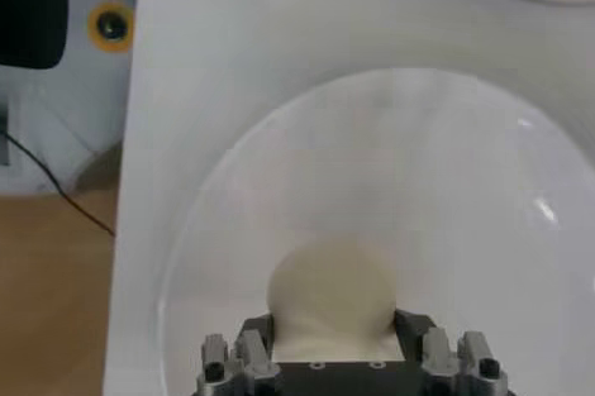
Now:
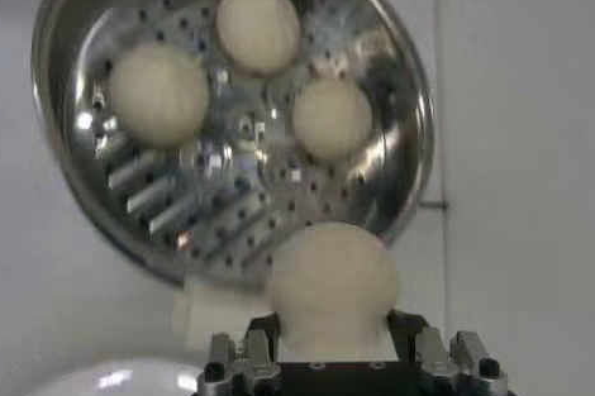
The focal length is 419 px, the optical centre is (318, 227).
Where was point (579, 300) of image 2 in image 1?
out of view
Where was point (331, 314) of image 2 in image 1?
moved
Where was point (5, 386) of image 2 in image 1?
[252, 106]
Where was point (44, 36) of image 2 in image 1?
out of view
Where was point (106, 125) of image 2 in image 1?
out of view
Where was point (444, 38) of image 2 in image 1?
out of view
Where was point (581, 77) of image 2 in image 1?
out of view
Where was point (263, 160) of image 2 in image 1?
out of view
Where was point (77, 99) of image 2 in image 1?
out of view
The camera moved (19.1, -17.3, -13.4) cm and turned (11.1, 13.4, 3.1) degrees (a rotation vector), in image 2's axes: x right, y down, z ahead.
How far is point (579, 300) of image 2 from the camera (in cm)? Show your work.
Same point in image 1: out of view, so can't triangulate
Depth ≈ 44.4 cm
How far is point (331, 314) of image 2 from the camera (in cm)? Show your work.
Same point in image 1: it moved, so can't triangulate
Depth ≈ 21.3 cm
